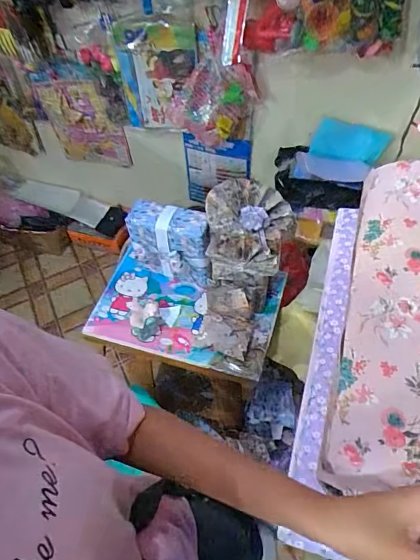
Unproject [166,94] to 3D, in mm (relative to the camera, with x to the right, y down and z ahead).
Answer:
(-126, -534, 1186)

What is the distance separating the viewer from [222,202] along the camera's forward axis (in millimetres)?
981

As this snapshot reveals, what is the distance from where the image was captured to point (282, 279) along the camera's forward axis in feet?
3.734

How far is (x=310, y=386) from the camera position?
1.686ft

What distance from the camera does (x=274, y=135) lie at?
50.49 inches

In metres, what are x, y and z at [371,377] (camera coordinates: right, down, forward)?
(0.163, 0.099, 0.418)

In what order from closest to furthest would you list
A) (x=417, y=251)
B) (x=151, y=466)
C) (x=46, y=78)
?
(x=151, y=466), (x=417, y=251), (x=46, y=78)

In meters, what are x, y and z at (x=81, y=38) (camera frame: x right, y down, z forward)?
(-0.353, -0.662, 1.130)

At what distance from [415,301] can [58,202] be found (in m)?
1.610

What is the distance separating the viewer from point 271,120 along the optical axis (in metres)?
1.227

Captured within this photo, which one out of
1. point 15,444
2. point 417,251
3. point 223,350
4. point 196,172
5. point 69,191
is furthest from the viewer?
point 69,191

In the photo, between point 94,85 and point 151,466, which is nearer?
point 151,466

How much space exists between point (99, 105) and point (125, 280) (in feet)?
1.956

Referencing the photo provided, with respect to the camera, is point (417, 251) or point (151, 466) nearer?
point (151, 466)

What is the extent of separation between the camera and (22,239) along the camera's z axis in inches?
70.00

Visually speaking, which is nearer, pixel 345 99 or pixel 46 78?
pixel 345 99

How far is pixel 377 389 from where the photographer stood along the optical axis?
40.9 centimetres

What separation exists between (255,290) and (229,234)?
0.159 m

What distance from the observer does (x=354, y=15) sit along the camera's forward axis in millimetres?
871

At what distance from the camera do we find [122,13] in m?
1.039

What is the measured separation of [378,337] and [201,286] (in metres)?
0.728

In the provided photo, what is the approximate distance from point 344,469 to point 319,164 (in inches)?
42.29

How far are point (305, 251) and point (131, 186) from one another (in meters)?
0.752
